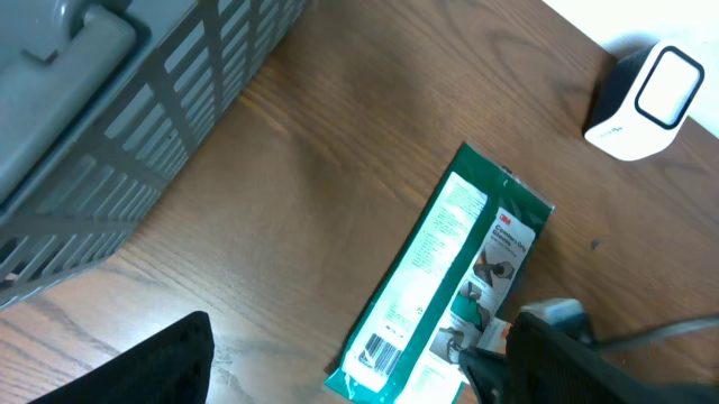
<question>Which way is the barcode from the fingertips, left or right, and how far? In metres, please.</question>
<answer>0.018 meters to the right</answer>
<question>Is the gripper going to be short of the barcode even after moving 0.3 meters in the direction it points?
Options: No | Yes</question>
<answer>No</answer>
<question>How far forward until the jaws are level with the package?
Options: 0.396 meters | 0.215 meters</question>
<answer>0.215 meters</answer>
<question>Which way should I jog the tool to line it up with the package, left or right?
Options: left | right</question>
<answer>right</answer>
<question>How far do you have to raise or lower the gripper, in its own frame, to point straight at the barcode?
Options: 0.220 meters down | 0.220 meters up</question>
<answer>0.220 meters down</answer>
